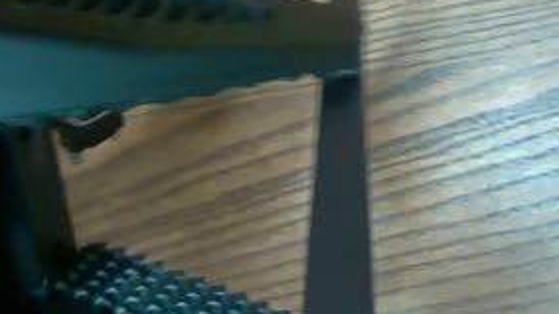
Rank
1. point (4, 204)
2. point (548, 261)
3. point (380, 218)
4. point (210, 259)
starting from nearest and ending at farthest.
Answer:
point (4, 204), point (548, 261), point (380, 218), point (210, 259)

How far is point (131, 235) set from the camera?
30.8cm

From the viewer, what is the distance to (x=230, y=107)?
0.302 m

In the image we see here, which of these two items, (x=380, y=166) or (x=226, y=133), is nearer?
(x=380, y=166)

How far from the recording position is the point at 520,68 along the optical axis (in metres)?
0.259

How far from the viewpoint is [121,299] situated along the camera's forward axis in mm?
169

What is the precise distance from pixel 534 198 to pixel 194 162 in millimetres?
152

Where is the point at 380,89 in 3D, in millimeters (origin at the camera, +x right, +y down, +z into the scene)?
(44, -29, 278)

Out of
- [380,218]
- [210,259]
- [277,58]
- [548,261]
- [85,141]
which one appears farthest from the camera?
[210,259]

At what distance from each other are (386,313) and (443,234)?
0.041m

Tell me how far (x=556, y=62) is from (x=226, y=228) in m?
0.159

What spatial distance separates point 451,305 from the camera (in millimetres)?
254

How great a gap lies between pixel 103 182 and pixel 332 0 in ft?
0.692

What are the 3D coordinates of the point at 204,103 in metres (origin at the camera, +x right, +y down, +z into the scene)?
(-0.034, -0.025, 0.307)

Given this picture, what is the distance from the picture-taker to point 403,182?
0.268m

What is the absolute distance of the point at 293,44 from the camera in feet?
0.334

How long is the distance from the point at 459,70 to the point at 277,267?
116 mm

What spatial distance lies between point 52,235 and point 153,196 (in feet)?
0.452

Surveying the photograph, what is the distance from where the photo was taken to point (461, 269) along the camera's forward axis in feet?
0.838

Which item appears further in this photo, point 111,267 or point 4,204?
point 111,267

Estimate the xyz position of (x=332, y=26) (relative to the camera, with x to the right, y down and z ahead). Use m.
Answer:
(0.009, -0.022, 0.111)

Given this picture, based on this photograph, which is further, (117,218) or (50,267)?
(117,218)

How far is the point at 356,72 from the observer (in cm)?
10.9
